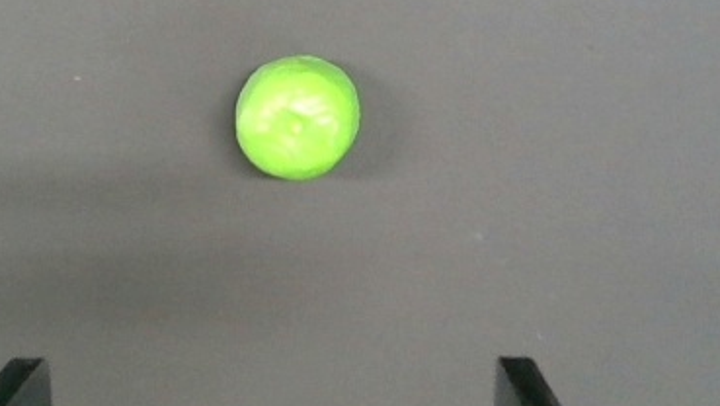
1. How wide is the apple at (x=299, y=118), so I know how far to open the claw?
It measures about 7.5cm.
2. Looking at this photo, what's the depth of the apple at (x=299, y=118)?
Somewhere near 44.1cm.
